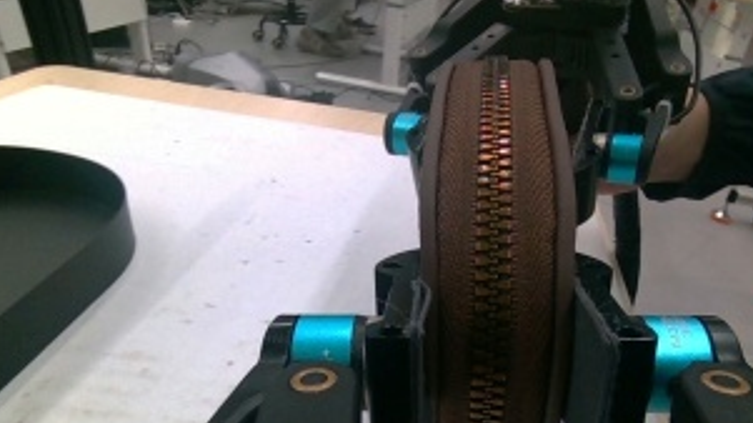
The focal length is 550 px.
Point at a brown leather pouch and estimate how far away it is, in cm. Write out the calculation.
Location: (496, 201)
Edges: (434, 291), (571, 291)
Span in pixels = 571 - 434 = 137 px
Real span: about 2.2 cm
Distance from the camera = focal length * real span / span in pixels = 550 * 2.2 / 137 = 8.8 cm
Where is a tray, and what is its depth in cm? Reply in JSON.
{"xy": [21, 236], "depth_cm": 30.2}
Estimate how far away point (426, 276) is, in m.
0.09
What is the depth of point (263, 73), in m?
1.90
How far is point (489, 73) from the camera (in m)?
0.10
